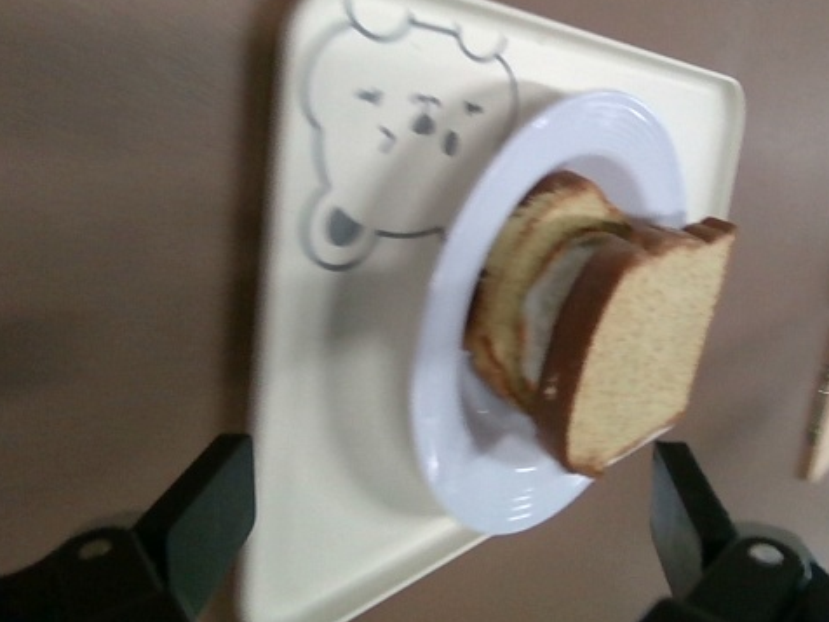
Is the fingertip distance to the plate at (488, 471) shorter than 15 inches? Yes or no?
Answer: yes
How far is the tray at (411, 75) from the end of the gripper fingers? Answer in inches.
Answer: about 6.3 inches
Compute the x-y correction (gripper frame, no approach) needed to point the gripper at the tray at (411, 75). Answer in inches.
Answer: 0.9 inches left, 4.3 inches up
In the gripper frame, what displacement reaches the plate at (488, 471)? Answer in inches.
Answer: 0.2 inches right, 2.7 inches down, 5.7 inches forward
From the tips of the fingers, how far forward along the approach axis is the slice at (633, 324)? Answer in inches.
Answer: about 5.0 inches
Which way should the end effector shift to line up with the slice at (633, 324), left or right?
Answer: right
